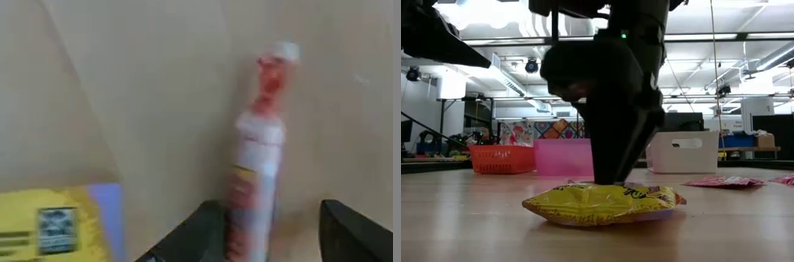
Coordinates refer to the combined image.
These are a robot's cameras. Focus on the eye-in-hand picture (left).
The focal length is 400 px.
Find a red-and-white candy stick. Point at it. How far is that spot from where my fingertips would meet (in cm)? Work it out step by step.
Where the fingertips would meet: pixel (281, 221), depth ≈ 10.9 cm
Red-and-white candy stick: pixel (251, 181), depth ≈ 10.2 cm
Forward = object depth - fingertip depth = 10.2 - 10.9 = -0.7 cm
Right of the fingertips ≈ -0.8 cm
Down from the fingertips ≈ -1.1 cm
Straight-line distance = √(forward² + right² + down²) = √((-0.7)² + (-0.8)² + (-1.1)²) = 1.5 cm
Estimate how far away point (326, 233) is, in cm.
10.5
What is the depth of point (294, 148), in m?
0.109
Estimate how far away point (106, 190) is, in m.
0.111
